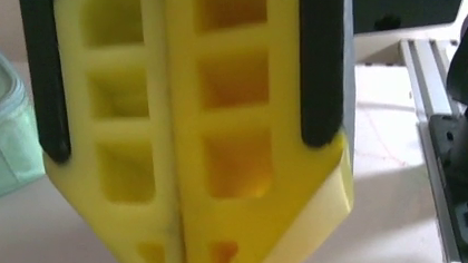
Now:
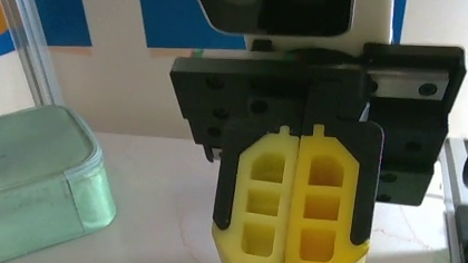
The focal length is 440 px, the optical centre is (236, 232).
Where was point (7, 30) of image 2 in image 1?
out of view
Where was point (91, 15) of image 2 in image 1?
out of view
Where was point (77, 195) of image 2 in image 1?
[2, 141]
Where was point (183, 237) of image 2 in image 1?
hidden
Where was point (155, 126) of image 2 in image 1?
hidden
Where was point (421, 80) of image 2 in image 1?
moved
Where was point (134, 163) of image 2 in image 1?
hidden
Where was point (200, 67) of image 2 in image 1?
moved
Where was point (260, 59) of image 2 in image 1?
moved
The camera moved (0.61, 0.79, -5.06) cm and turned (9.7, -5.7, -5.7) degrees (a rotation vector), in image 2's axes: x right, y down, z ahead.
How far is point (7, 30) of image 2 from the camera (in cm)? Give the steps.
Match in image 1: out of view, so can't triangulate
Depth ≈ 77.3 cm
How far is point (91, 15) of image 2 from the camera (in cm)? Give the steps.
Match in image 1: out of view, so can't triangulate
Depth ≈ 75.5 cm
